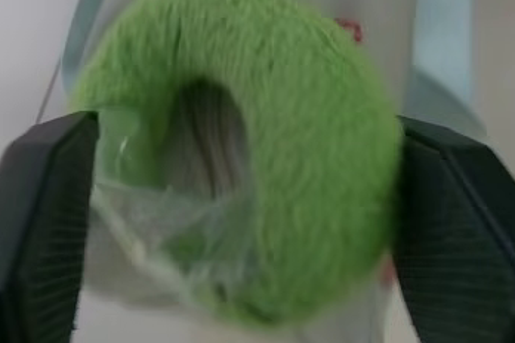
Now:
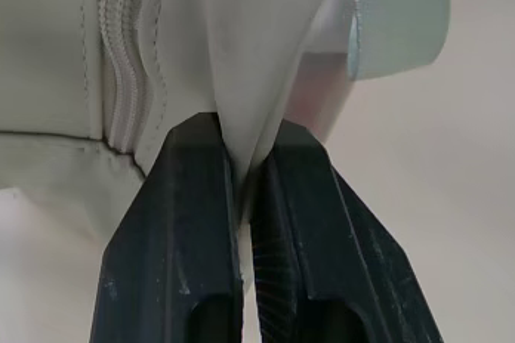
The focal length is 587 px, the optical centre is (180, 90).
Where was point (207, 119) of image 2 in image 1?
on the gripper
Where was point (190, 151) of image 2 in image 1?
on the gripper
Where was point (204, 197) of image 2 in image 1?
on the gripper
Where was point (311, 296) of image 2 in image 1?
on the gripper
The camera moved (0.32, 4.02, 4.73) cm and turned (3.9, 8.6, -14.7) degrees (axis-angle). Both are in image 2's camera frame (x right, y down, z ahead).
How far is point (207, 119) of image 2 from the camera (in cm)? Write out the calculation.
Match in image 1: it moves with the camera, so can't triangulate
Depth ≈ 8.5 cm
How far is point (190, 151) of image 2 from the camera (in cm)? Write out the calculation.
Match in image 1: it moves with the camera, so can't triangulate
Depth ≈ 7.5 cm
